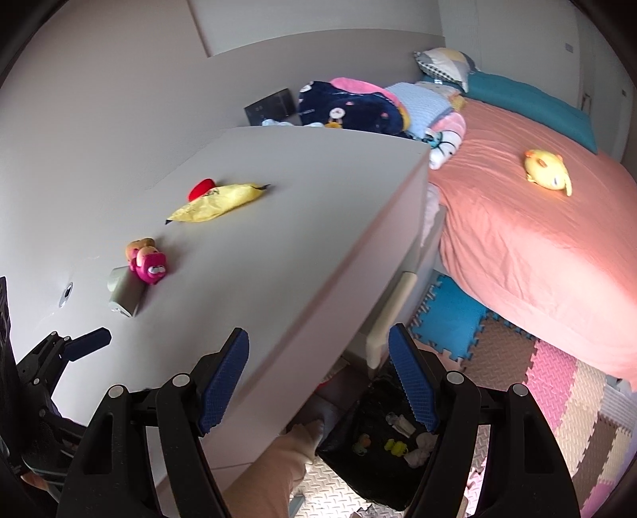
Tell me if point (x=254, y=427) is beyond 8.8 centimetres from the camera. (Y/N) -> Y
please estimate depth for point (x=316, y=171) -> 30 centimetres
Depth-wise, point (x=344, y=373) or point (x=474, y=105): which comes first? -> point (x=344, y=373)
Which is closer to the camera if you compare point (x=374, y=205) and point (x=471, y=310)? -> point (x=374, y=205)
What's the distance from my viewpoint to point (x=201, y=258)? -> 25 centimetres
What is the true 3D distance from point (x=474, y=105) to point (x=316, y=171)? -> 149 centimetres
